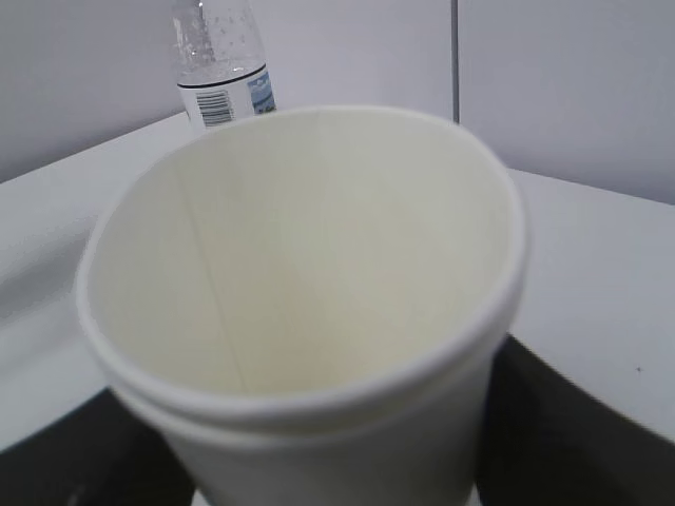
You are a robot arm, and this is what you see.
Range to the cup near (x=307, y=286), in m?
0.133 meters
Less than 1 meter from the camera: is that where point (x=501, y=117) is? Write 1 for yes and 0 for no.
1
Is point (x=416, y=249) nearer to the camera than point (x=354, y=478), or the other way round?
point (x=354, y=478)
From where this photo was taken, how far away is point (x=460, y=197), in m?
0.098 meters
